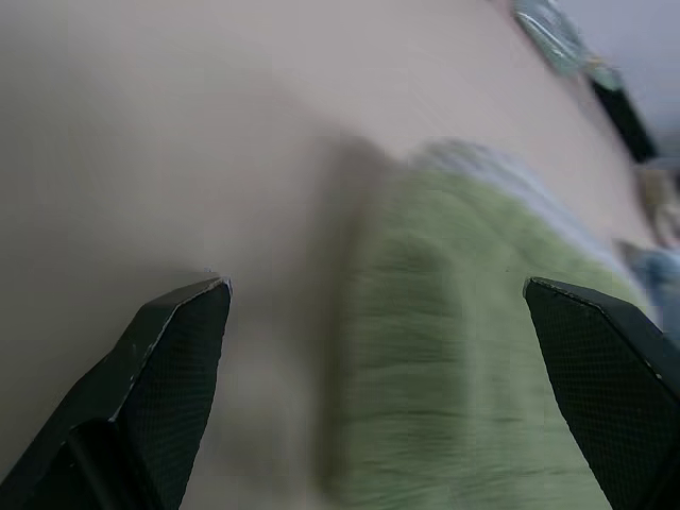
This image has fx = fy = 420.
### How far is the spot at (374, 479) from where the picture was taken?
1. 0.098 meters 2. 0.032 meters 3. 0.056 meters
1

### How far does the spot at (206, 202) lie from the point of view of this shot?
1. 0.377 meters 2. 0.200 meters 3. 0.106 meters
3

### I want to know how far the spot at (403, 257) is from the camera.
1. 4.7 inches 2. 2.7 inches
1

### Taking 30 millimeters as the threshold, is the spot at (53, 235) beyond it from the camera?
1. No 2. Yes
2

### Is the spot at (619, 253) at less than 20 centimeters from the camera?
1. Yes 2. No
2

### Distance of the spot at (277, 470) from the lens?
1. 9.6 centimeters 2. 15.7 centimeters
1

